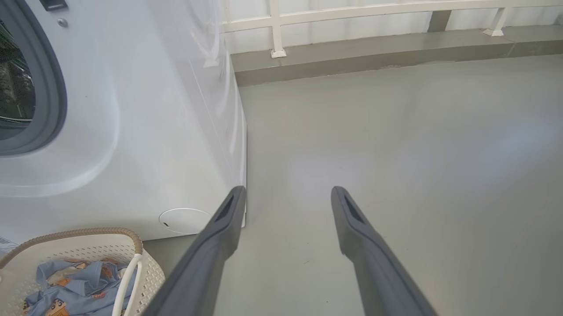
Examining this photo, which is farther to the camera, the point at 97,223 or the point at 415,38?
the point at 415,38

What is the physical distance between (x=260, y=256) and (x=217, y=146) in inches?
10.47

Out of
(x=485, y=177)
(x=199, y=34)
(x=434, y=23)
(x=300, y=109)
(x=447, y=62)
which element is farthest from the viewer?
(x=434, y=23)

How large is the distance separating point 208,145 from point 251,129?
45.9 centimetres

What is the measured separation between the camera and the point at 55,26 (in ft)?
0.663

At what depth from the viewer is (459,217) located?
0.483 metres

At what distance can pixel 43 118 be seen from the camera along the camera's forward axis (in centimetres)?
26.8

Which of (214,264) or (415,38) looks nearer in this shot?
(214,264)

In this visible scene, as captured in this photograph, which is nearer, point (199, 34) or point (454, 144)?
point (199, 34)

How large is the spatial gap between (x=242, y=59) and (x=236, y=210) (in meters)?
1.063

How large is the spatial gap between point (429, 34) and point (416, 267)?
1.203m

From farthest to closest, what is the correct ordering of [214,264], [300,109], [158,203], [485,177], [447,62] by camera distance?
[447,62], [300,109], [485,177], [158,203], [214,264]

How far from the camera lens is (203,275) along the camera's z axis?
0.202 feet

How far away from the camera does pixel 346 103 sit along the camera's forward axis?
82.8cm

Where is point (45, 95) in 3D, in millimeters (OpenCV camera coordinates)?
(-293, -79, 247)

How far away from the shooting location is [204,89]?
0.318 meters

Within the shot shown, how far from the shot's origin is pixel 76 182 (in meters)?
0.344

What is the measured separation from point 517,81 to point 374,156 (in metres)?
0.796

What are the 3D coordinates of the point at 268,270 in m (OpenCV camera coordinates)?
(-0.029, 0.233, 0.446)

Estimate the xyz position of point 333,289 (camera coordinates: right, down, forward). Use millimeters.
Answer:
(98, 252, 411)

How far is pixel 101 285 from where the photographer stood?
394mm

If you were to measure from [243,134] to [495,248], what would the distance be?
2.163 ft

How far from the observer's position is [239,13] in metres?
0.883
